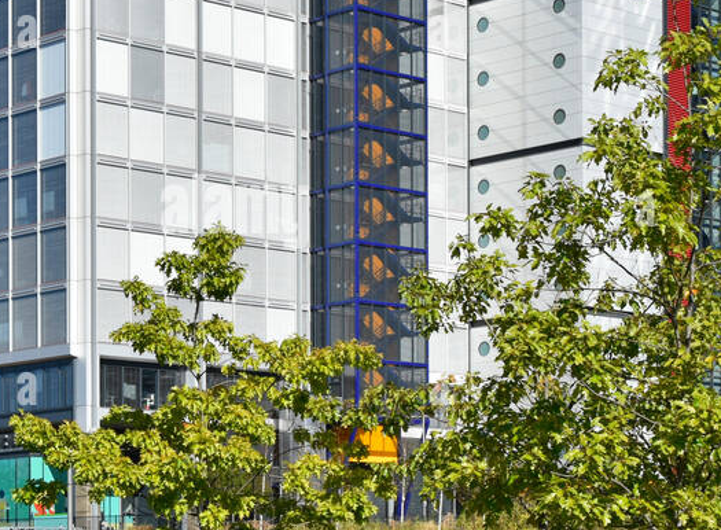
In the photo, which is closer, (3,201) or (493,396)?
(493,396)

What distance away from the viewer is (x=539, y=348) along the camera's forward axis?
69.1 feet

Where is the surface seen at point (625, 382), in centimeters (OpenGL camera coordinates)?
(309, -137, -2220)

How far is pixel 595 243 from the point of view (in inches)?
906

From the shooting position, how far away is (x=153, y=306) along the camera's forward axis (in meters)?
30.1

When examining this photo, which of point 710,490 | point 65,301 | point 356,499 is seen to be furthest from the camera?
point 65,301

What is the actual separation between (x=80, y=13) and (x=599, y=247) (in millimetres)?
56453

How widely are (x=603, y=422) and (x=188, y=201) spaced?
5944cm

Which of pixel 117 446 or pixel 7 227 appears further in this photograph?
pixel 7 227

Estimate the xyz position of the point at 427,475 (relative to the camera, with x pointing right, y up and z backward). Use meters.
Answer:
(0.81, -2.57, -22.94)

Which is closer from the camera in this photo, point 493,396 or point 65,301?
point 493,396

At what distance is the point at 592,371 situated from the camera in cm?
2068

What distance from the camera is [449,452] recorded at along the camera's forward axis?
866 inches

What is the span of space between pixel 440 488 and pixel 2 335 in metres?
57.9

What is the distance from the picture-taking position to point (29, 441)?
29110 millimetres

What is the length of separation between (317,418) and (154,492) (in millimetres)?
2758

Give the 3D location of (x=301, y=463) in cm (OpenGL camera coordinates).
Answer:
(-89, -299, -2824)

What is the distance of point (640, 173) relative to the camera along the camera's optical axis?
21738mm

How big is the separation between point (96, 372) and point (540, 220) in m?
53.8

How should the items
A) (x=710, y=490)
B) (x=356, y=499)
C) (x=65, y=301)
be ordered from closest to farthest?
(x=710, y=490) < (x=356, y=499) < (x=65, y=301)

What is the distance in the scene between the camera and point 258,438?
93.7 feet

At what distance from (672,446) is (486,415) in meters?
2.56

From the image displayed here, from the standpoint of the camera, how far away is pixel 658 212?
21638 millimetres
